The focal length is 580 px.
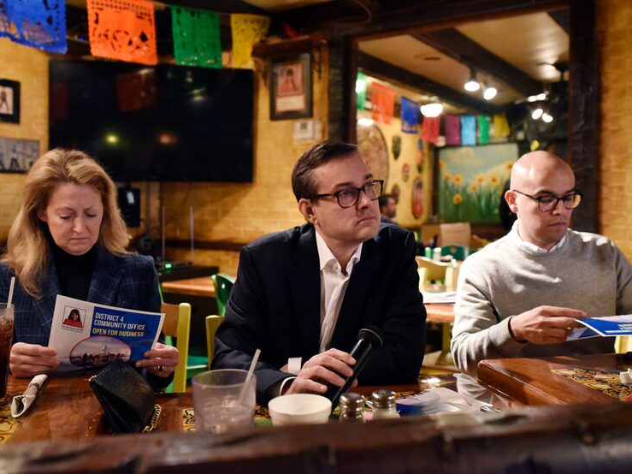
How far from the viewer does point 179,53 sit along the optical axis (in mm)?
4999

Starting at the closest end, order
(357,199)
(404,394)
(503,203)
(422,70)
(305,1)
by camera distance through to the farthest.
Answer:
(404,394) → (357,199) → (503,203) → (305,1) → (422,70)

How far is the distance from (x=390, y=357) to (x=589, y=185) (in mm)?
3090

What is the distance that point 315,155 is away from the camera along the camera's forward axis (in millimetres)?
1840

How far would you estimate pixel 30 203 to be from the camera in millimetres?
2108

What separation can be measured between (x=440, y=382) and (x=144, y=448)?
129 cm

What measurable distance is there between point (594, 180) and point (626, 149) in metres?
0.29

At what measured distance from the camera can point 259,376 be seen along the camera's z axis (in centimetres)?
146

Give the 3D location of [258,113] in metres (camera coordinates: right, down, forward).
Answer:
(-0.57, -1.23, 5.77)

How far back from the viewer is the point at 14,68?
5192mm

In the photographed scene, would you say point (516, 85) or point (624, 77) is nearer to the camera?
point (624, 77)

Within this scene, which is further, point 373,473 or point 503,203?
point 503,203

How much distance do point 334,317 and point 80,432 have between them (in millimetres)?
870

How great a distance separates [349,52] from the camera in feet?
17.3

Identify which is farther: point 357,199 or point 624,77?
point 624,77

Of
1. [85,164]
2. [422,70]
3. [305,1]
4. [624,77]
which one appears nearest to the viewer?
[85,164]

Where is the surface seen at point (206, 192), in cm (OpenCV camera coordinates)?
(-115, -47, 613)

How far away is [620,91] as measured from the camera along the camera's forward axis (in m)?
4.00

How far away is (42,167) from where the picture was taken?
2.09m

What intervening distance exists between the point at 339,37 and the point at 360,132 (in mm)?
3798

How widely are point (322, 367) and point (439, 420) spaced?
2.91 ft

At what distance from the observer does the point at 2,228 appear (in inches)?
202

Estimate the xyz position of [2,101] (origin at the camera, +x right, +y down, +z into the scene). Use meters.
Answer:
(-2.72, -1.18, 5.08)
